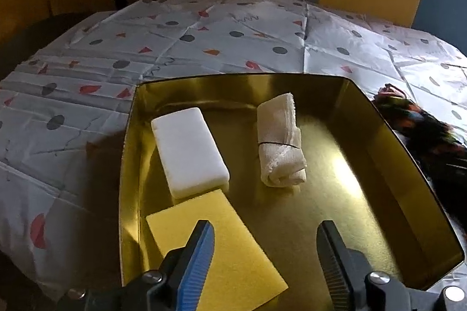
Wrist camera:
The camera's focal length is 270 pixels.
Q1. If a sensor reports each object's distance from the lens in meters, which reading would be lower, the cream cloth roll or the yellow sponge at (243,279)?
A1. the yellow sponge

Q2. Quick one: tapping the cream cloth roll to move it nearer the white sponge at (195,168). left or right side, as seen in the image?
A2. right

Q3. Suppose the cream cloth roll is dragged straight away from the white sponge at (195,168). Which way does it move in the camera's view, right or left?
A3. right

